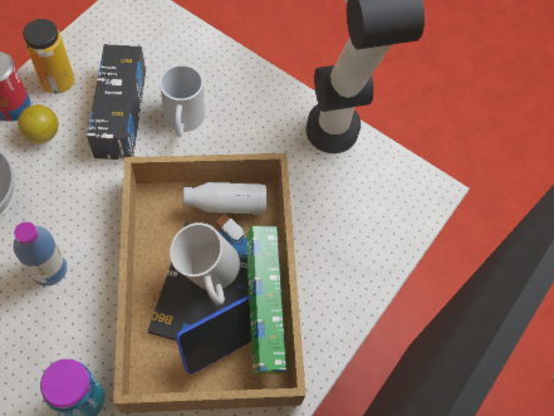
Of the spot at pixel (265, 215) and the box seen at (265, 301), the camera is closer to the box seen at (265, 301).
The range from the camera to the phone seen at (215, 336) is 101 cm.
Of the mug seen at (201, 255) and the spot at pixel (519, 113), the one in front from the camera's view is the mug seen at (201, 255).
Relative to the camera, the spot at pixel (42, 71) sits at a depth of 117 cm.
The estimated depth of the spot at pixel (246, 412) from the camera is 102 cm.
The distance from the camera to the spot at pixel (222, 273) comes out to 103 cm.
